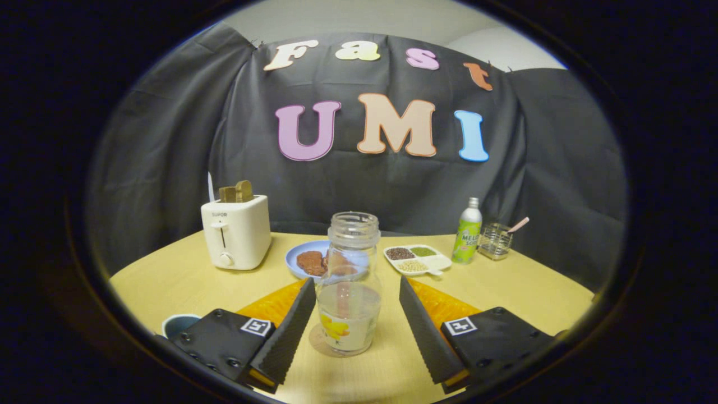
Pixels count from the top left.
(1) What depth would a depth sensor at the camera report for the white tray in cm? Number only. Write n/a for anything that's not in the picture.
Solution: 42.6
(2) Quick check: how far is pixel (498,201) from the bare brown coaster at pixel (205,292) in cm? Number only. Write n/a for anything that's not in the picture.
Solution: n/a
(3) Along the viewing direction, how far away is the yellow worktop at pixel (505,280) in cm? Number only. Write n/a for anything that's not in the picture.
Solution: 30.1
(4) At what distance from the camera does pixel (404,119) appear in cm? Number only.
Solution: 70.5
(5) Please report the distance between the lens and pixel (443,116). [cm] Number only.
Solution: 70.5
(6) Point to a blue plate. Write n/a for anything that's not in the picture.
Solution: (293,259)
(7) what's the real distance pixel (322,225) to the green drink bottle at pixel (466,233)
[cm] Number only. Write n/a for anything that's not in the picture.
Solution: 58.7
